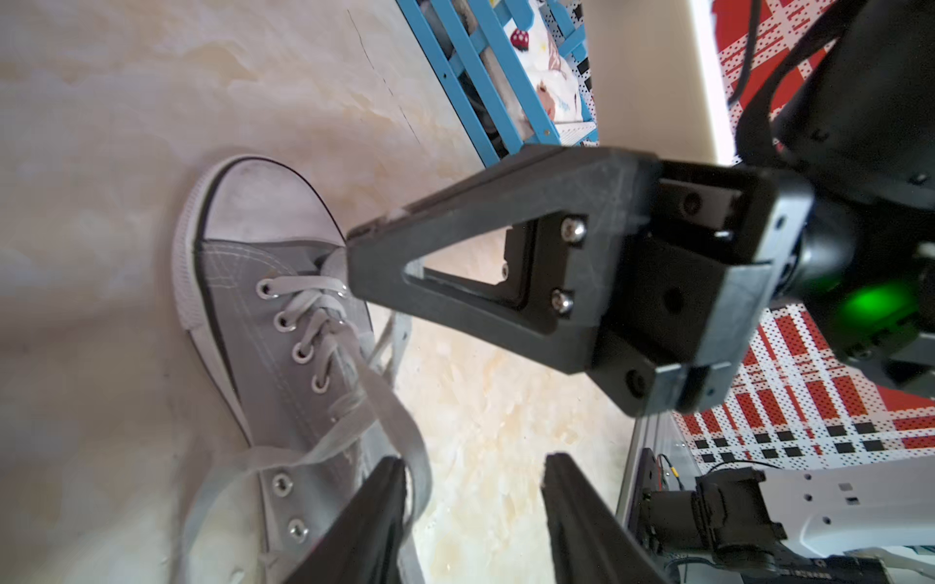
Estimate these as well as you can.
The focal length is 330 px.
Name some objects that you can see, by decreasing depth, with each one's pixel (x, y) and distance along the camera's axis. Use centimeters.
blue wooden crate: [465, 57]; 41.2 cm
gray canvas sneaker: [263, 299]; 15.0 cm

